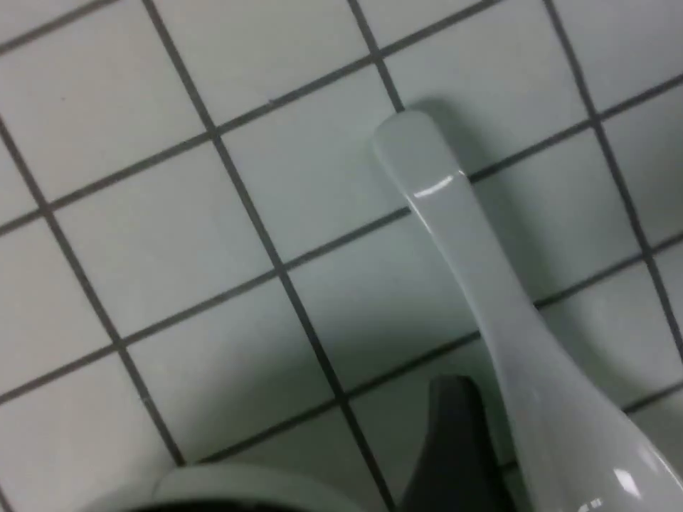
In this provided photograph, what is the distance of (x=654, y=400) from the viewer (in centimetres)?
18.1

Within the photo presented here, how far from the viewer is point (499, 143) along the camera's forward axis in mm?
168

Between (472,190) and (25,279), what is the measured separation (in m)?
0.115

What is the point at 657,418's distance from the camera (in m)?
0.182

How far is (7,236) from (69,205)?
0.054 ft

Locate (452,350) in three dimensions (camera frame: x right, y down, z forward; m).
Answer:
(0.030, 0.026, 0.174)

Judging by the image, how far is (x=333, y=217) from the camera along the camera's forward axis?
16.6cm

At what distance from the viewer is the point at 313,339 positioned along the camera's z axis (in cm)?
17.0

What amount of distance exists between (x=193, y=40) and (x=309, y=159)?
0.039 meters

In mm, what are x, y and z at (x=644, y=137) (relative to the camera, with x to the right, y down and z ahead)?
(81, -32, 171)

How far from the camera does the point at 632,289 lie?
176 mm

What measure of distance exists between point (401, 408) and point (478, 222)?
0.055 metres

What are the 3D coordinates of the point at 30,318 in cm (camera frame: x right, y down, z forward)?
(-7.7, 1.6, 16.2)

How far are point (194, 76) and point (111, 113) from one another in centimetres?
2.2

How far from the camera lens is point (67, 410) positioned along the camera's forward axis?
16.6 centimetres

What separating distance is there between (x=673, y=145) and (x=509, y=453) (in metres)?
0.096

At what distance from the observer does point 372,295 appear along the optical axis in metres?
0.169

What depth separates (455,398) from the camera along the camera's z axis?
103 mm
